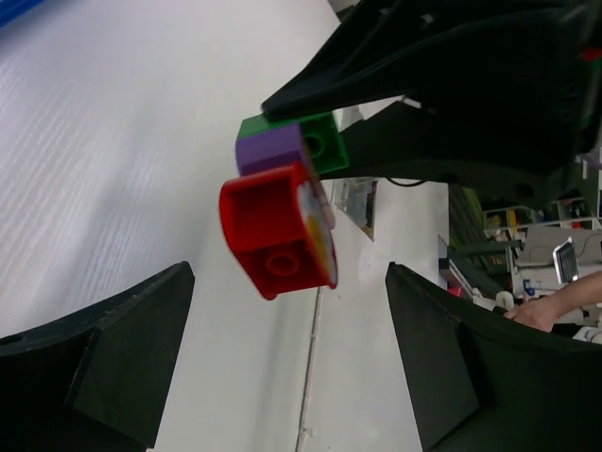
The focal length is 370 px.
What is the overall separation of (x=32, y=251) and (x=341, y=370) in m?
0.377

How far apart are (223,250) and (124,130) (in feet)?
0.428

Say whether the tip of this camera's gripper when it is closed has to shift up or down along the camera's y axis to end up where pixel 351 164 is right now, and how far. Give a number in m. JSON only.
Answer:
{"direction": "up", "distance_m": 0.049}

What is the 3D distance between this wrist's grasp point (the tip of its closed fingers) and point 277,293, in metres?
0.019

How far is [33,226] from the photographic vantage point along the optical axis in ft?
0.714

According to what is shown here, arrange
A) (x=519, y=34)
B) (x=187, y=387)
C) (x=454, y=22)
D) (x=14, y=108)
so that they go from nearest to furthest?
(x=519, y=34), (x=454, y=22), (x=14, y=108), (x=187, y=387)

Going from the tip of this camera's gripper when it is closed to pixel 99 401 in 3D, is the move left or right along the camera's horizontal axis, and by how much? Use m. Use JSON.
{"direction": "left", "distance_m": 0.040}

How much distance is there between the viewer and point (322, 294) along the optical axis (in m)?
0.464

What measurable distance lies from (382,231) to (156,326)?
1.858ft

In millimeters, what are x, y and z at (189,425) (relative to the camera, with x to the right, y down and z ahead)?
(-90, 156, 286)

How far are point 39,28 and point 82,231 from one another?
0.132m

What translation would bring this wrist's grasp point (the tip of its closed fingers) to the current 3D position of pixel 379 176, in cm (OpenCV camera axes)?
(4.4, -4.3, 3.5)

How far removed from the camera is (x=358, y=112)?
0.625 m

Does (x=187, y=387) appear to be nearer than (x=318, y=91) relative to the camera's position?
No

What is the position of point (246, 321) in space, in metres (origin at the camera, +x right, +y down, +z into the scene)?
(-0.055, 0.091, 0.354)

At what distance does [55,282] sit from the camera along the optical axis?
0.733 feet

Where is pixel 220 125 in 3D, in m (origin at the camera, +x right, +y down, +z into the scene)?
(-0.082, -0.099, 0.360)

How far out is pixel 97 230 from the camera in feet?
0.814

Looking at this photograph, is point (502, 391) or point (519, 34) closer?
point (502, 391)

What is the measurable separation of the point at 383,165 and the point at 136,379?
0.134 metres

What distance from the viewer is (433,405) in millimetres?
99

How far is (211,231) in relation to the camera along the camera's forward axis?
1.089 feet

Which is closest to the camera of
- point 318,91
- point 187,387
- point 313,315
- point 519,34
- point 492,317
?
point 492,317

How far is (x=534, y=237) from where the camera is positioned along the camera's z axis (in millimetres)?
3340

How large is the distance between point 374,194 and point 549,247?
3.069m

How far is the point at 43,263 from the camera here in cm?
21.9

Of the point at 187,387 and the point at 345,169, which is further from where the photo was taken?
the point at 187,387
